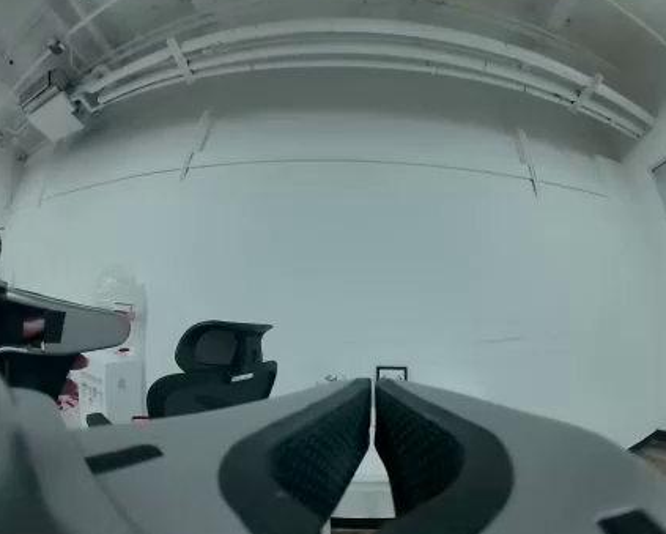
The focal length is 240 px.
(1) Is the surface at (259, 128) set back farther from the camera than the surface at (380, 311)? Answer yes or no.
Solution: yes
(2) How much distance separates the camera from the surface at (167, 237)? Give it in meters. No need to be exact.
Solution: about 1.5m
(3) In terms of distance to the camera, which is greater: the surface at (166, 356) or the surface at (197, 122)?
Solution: the surface at (197, 122)
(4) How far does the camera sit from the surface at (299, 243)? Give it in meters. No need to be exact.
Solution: about 1.4m
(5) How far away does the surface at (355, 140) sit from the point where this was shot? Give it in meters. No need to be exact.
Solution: about 1.5m
